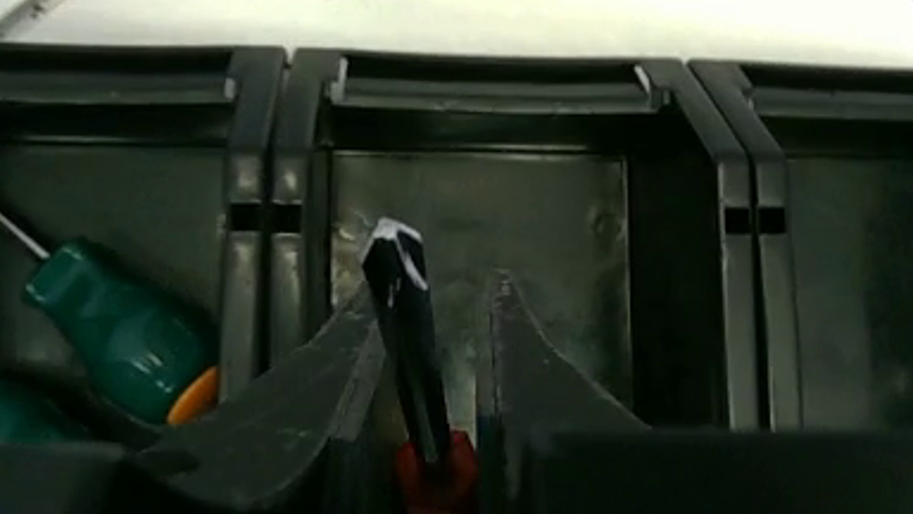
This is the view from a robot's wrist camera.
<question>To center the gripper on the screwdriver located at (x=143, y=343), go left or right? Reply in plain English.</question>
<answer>To line up with the screwdriver located at (x=143, y=343), the gripper must shift left.</answer>
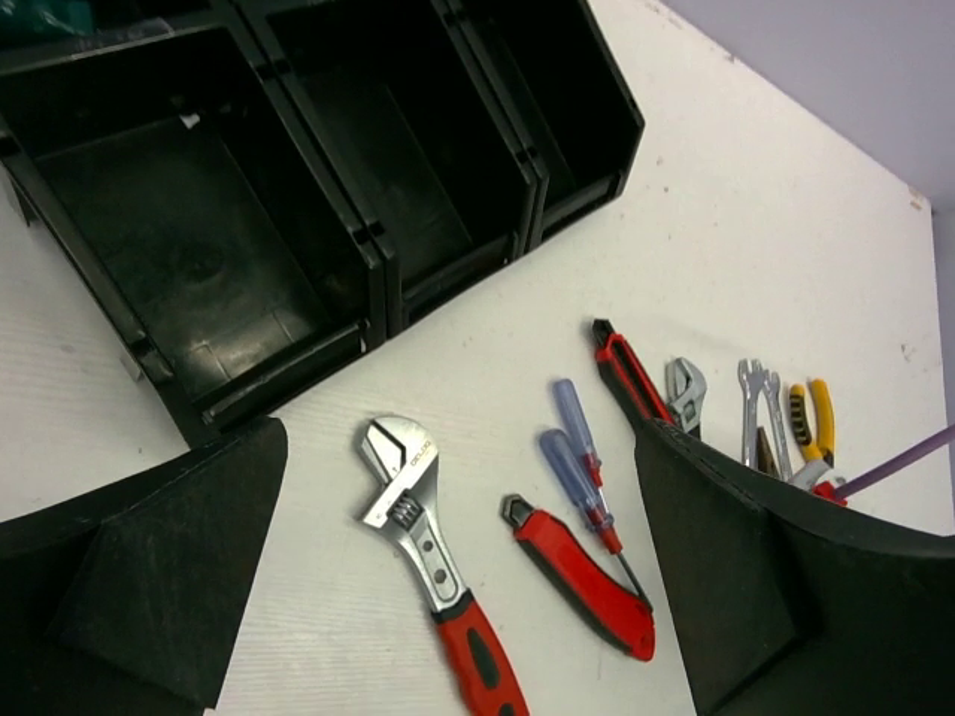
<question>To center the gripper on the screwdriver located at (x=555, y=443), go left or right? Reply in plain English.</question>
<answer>To line up with the screwdriver located at (x=555, y=443), the gripper must shift right.</answer>
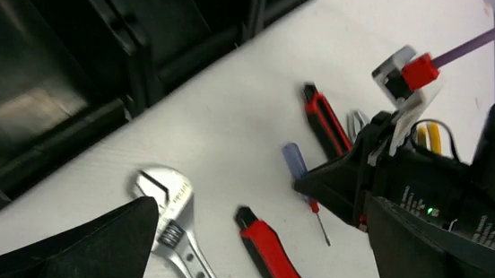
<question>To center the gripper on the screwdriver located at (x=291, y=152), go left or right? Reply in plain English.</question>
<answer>To line up with the screwdriver located at (x=291, y=152), the gripper must shift right.</answer>
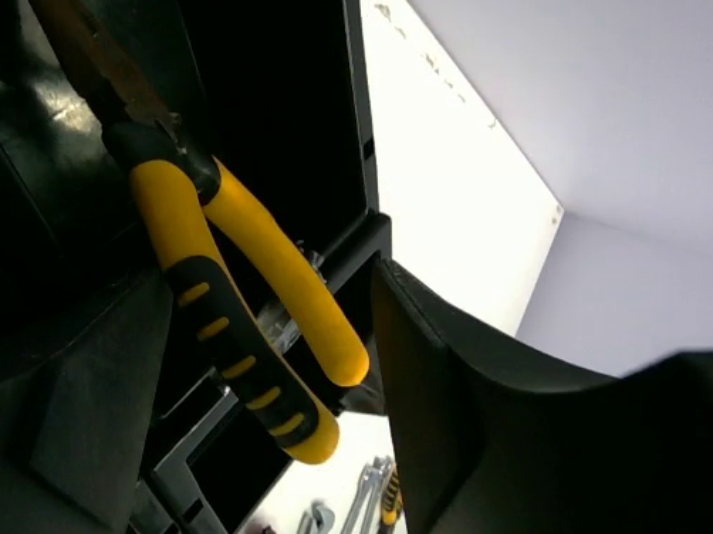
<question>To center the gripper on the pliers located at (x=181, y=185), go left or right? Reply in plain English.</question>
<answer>To line up with the pliers located at (x=181, y=185), the gripper must shift left.</answer>
